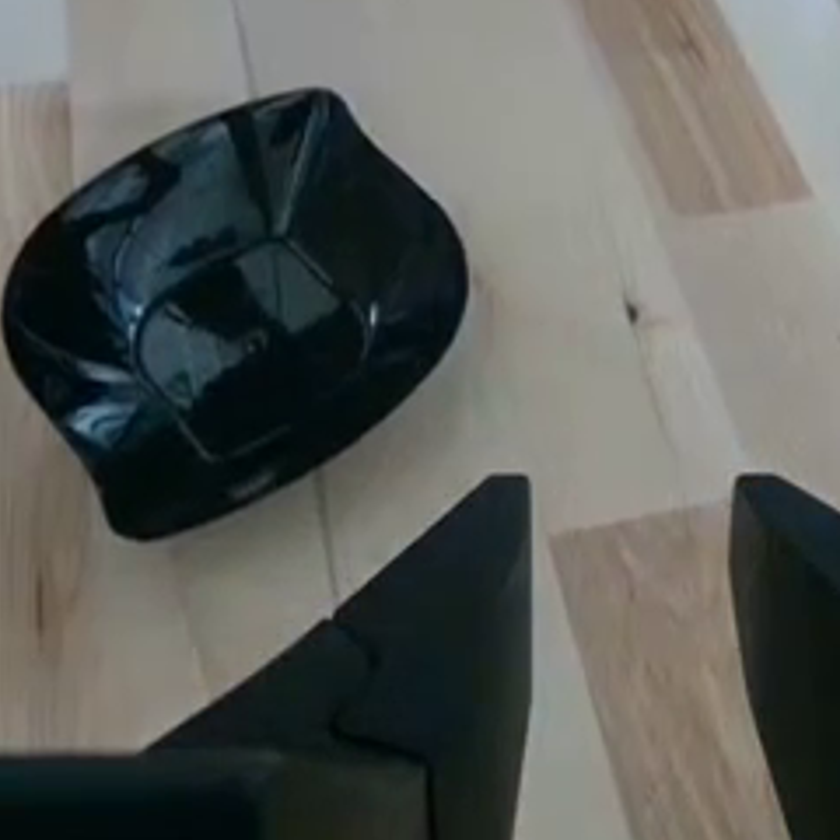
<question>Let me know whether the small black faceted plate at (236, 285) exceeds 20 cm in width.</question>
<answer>No</answer>
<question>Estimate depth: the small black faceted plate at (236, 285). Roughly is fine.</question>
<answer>23 cm, roughly.</answer>
